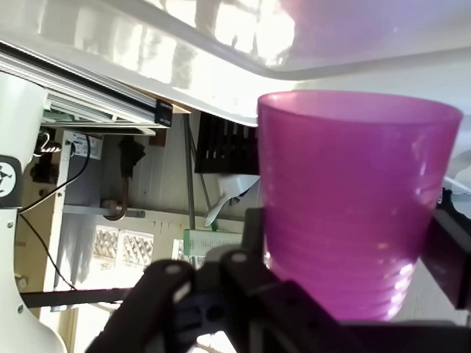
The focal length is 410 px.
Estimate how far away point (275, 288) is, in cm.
9.8
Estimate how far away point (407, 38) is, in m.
0.15
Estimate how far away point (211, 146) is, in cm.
166.6
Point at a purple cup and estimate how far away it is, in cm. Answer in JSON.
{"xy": [354, 147], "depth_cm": 12.3}
